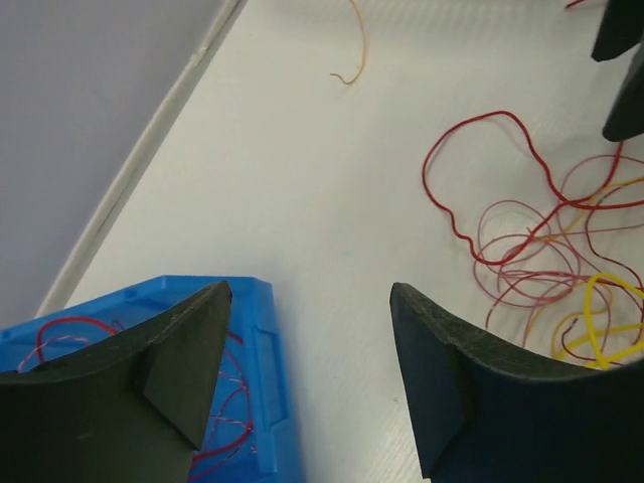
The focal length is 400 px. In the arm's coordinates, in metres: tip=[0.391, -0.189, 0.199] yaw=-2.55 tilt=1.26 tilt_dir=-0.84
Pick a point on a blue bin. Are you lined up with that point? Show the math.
Blue bin: pixel (267, 458)
Where the gripper would land, going straight down: (412, 337)
Gap right in the image: about -0.094 m
Gap up in the image: about -0.081 m
Image right, in the arm's axes = (cos(yaw), sin(yaw)) = (cos(-2.55), sin(-2.55)) = (-0.830, -0.558)
Image up, in the arm's axes = (-sin(yaw), cos(yaw)) = (0.558, -0.830)
Move = gap right * image right + gap up * image up = -0.094 * (-0.830, -0.558) + (-0.081) * (0.558, -0.830) = (0.033, 0.120) m
Target = tip + move = (0.391, -0.189) + (0.033, 0.120) = (0.424, -0.069) m
Distance to move = sqrt(0.033^2 + 0.120^2) = 0.124 m
Lined up (within 0.02 m)? 0.124 >= 0.02, so no
